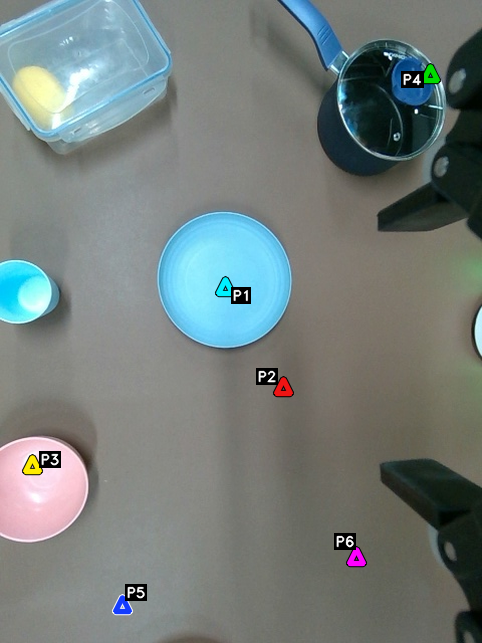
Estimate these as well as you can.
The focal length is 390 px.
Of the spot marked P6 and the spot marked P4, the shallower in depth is the spot marked P4.
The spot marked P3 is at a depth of 53.7 cm.
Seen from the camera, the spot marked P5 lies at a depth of 57.0 cm.
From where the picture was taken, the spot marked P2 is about 61.1 cm away.
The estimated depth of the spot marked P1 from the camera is 58.6 cm.
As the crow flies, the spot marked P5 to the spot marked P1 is 49.5 cm.
